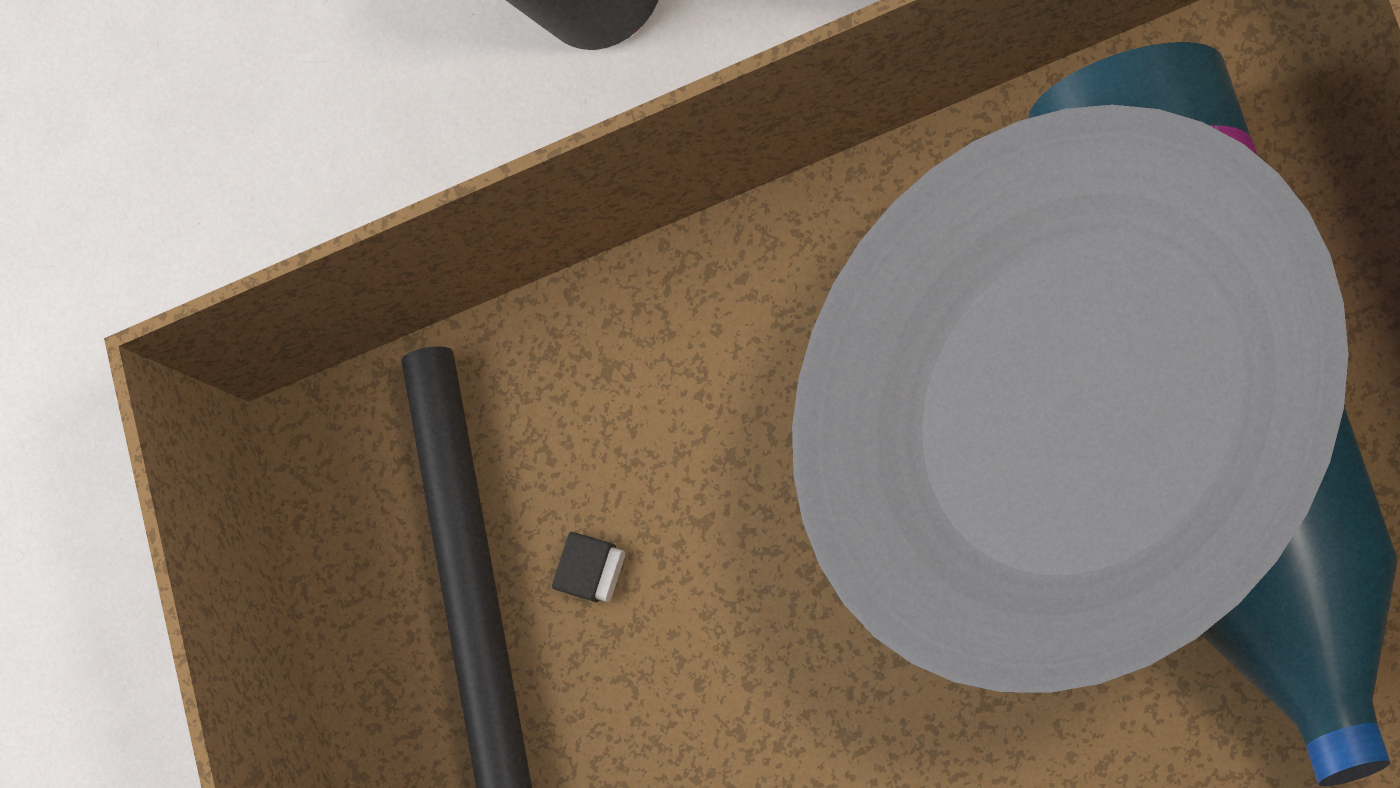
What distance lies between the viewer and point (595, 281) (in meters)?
1.622

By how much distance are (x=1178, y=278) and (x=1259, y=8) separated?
0.579 feet

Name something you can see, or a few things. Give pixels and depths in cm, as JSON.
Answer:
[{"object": "plug", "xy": [588, 568], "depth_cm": 157.9}]

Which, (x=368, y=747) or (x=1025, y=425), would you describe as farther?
(x=368, y=747)

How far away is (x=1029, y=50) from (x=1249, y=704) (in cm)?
30.7

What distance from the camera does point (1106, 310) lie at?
1419 millimetres

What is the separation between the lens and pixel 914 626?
1406 millimetres

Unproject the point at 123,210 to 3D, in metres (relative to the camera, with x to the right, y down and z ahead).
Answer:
(-0.291, -0.093, 1.741)

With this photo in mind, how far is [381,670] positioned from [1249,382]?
1.521ft

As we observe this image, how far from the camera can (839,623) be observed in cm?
153.5

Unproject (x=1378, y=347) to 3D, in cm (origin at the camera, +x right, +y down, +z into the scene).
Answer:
(28.8, -2.0, 146.6)

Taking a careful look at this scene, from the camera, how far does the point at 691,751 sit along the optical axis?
1549mm

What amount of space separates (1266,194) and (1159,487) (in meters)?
0.124

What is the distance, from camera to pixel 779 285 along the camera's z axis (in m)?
1.583

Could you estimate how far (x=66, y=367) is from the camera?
173.3 centimetres

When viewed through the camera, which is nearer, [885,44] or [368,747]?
[885,44]

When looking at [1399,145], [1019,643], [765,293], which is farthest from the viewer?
[765,293]

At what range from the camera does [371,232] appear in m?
1.538
